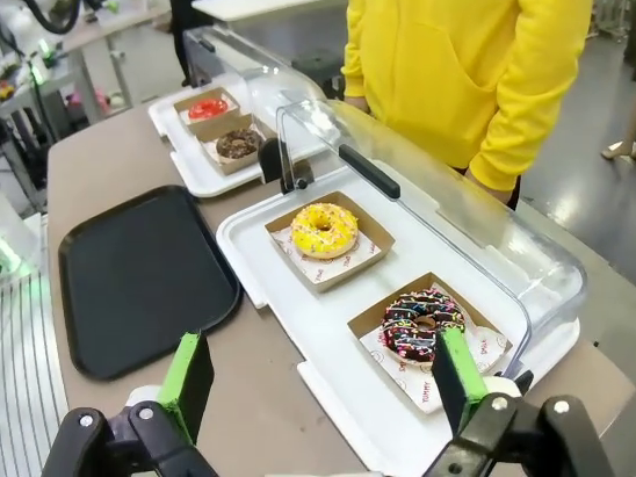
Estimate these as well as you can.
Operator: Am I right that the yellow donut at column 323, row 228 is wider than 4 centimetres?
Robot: Yes
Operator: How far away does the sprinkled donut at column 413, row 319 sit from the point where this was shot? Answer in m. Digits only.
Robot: 0.45
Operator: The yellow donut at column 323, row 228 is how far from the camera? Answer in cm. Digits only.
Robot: 61
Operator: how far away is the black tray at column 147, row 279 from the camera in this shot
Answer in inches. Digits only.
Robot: 23
